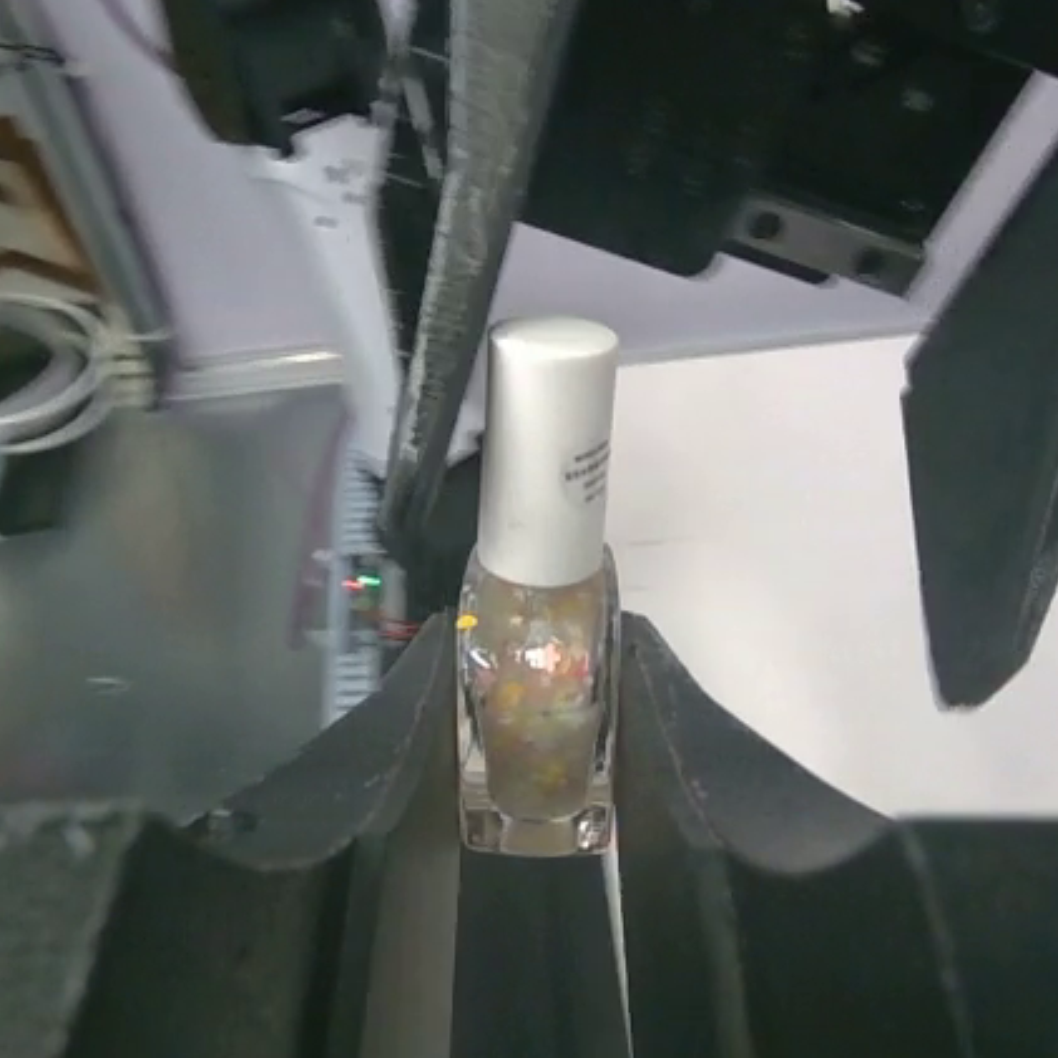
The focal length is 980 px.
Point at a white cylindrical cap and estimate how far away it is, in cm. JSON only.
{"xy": [551, 370], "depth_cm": 11.0}
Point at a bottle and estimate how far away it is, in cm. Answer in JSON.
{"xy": [539, 604], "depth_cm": 11.8}
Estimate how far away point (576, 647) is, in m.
0.119
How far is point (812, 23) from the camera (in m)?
0.151
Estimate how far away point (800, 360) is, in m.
0.856
